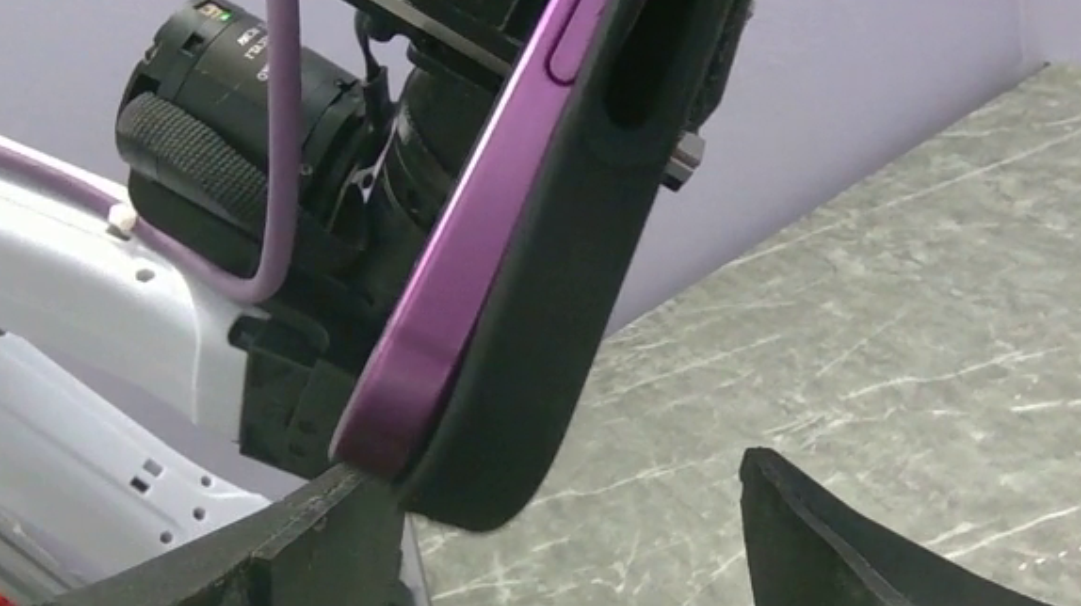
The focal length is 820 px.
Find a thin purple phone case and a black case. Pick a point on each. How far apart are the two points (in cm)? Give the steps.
Thin purple phone case: pixel (400, 394), depth ≈ 7.5 cm
Black case: pixel (471, 480), depth ≈ 7.7 cm
Difference in the image plane ≈ 1.0 cm
Depth difference = 7.7 - 7.5 = 0.2 cm
Straight-line distance = √(difference in the image plane² + depth difference²) = √(1.0² + 0.2²) = 1.0 cm
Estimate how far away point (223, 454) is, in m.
0.694
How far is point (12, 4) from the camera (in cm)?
51.7
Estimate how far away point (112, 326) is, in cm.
26.7
